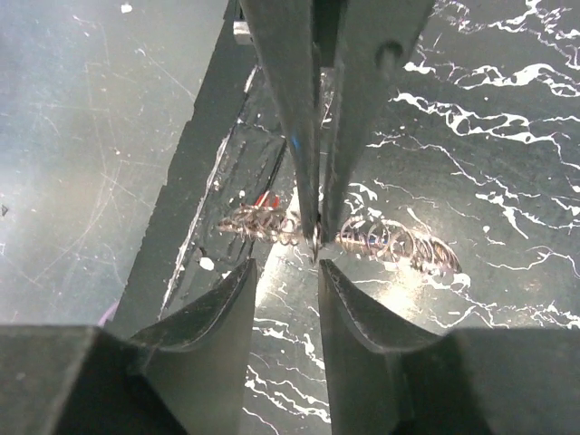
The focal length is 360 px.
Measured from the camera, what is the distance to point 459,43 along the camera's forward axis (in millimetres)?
362

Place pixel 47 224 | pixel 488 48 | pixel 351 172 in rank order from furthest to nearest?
pixel 47 224 > pixel 488 48 > pixel 351 172

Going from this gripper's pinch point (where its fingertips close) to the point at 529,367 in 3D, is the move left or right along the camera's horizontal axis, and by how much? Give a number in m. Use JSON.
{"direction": "right", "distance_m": 0.023}

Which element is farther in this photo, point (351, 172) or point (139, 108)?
point (139, 108)

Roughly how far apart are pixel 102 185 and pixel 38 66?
0.612ft

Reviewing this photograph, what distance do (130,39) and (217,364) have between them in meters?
0.475

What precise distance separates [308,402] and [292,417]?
0.083 feet

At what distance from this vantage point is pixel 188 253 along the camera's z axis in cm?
41.5

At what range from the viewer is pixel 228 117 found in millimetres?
407

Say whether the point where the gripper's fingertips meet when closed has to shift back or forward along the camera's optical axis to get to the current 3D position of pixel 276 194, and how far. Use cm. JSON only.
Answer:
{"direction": "forward", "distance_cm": 25.0}

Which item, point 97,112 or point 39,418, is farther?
point 97,112

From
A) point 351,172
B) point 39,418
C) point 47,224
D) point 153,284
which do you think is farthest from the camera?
point 47,224

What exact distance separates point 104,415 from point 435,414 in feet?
0.120

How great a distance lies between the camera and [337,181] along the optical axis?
129 mm

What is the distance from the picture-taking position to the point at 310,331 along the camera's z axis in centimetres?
38.6

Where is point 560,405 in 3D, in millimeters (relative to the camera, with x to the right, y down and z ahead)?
(22, 15, 29)

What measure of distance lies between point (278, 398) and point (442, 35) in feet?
1.396

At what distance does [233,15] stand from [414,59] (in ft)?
0.693

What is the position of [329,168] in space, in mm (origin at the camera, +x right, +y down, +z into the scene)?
(14, -19, 127)

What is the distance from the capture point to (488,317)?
13.90 inches

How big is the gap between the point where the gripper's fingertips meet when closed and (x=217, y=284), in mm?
279

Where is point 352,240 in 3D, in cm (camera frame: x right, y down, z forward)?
(2.8, 0.9, 16.0)

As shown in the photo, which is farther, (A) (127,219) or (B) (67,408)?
(A) (127,219)

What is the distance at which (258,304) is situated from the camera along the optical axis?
1.305ft

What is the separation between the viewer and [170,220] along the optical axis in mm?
418

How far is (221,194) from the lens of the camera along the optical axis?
1.345 ft

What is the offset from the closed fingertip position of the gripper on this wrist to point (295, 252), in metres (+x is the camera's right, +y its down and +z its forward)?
(0.007, 0.014, 0.241)
